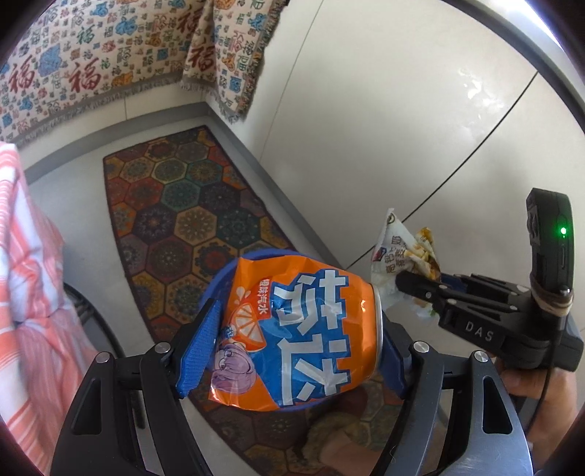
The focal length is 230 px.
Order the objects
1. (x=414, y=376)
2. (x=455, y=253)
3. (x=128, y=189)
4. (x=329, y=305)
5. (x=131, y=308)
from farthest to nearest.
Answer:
(x=128, y=189)
(x=131, y=308)
(x=455, y=253)
(x=329, y=305)
(x=414, y=376)

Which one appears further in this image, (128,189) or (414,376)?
(128,189)

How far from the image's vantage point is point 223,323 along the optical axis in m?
0.102

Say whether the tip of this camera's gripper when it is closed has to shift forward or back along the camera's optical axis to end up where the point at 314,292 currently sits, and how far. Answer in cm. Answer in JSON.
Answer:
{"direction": "back", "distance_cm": 3.3}

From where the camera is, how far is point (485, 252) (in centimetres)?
28.7

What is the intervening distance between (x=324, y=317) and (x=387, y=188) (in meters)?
0.369

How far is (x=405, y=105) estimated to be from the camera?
0.967 feet

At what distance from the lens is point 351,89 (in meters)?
0.352

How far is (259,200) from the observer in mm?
717

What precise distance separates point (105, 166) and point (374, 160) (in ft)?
2.841

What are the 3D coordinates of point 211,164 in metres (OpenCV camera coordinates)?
(-0.281, -0.277, 0.731)

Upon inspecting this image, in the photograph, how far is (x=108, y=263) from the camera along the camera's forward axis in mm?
462

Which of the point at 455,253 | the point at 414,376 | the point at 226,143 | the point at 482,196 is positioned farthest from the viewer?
the point at 226,143

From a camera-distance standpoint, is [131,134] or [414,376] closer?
[414,376]

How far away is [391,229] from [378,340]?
0.102m

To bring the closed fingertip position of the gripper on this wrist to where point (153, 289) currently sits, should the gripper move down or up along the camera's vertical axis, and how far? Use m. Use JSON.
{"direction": "down", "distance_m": 0.077}

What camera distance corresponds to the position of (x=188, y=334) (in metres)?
0.081

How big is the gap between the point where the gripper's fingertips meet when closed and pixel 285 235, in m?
0.556

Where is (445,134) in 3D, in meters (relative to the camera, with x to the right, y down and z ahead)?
(0.244, -0.174, 0.269)

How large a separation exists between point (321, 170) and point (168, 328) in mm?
514

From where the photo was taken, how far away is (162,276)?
19.93 inches

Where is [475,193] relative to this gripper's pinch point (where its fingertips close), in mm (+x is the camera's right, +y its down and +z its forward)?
(297, -115, 140)

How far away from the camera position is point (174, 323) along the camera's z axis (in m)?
0.464

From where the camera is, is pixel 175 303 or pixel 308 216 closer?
pixel 175 303

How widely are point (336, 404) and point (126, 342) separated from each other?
54.2cm

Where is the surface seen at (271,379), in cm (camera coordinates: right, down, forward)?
(-0.8, 5.5, 8.1)

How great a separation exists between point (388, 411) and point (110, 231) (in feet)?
3.157
